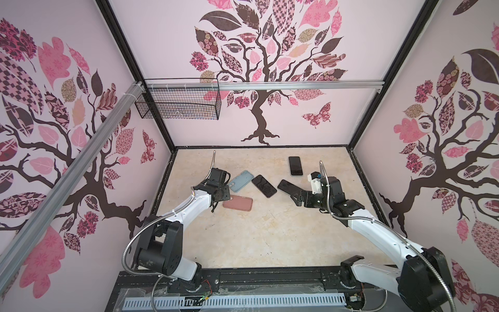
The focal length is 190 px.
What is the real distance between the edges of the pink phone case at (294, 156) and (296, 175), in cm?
13.7
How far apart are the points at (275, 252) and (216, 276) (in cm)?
26.3
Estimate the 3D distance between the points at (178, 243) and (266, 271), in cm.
46.9
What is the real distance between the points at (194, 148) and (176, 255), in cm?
86.8
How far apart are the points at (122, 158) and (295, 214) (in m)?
0.825
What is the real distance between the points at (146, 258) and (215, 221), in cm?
49.0
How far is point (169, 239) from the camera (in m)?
0.438
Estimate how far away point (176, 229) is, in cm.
44.2
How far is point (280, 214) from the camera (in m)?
0.941
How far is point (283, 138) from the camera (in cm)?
124.3
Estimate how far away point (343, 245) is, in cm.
84.6
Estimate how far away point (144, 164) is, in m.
0.971
